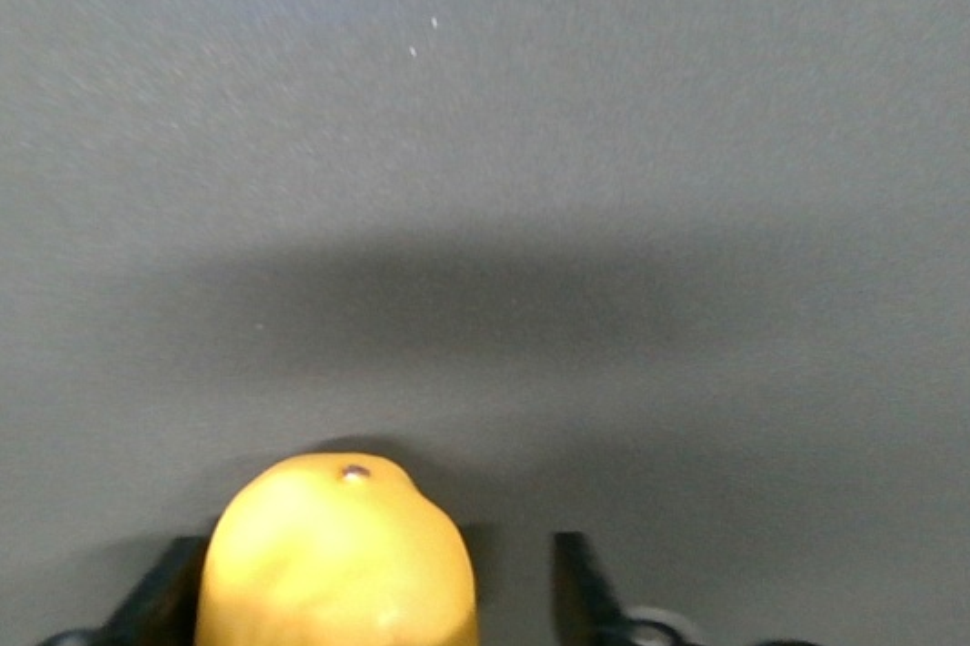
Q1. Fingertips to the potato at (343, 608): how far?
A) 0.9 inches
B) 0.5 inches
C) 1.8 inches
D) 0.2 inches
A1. C)

